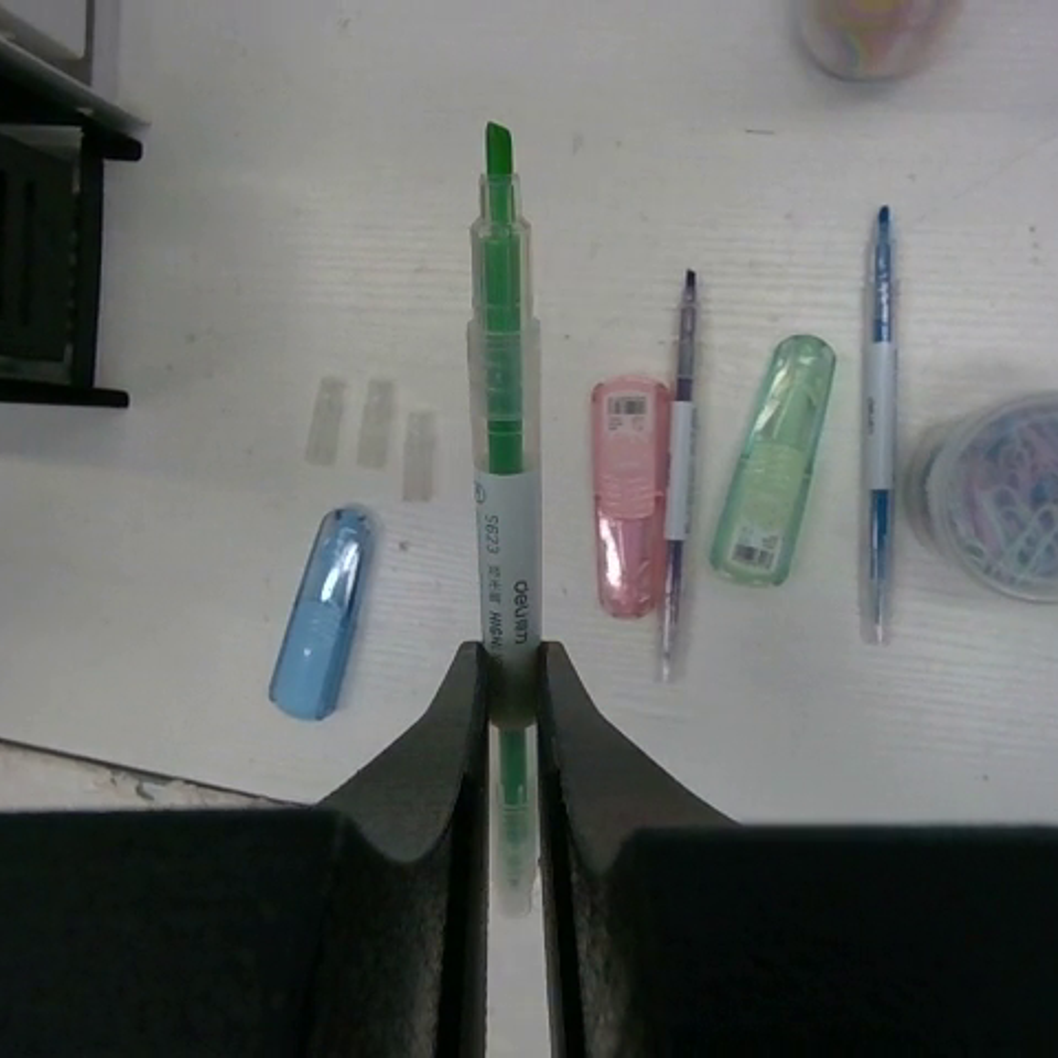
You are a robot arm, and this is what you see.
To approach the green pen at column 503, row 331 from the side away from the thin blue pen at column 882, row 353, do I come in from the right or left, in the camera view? left
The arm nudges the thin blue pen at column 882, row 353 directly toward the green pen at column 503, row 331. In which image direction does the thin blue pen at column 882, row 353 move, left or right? left
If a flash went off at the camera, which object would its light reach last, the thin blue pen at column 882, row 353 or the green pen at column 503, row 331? the thin blue pen
